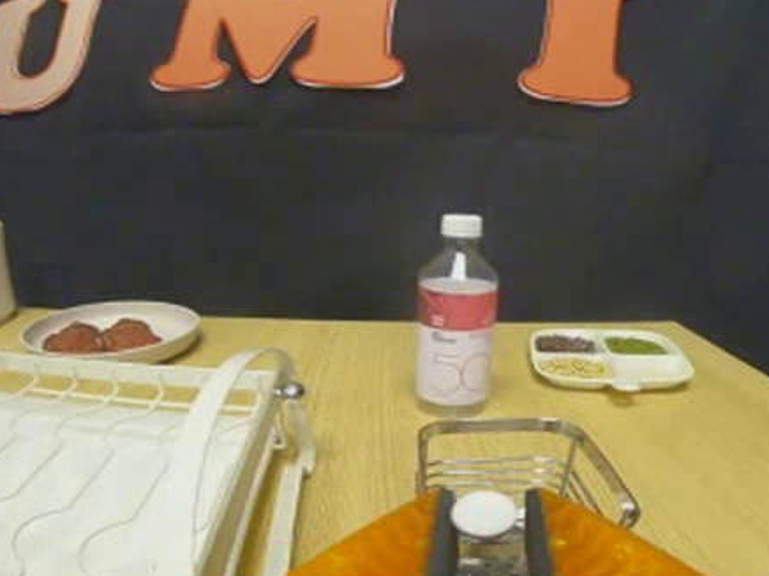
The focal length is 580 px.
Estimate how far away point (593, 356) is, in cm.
54.6
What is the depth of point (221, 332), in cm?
59.8
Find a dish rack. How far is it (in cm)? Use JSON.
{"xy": [44, 481], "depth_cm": 26.3}
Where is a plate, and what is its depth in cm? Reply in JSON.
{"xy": [625, 370], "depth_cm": 51.1}
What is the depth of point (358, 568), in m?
0.110
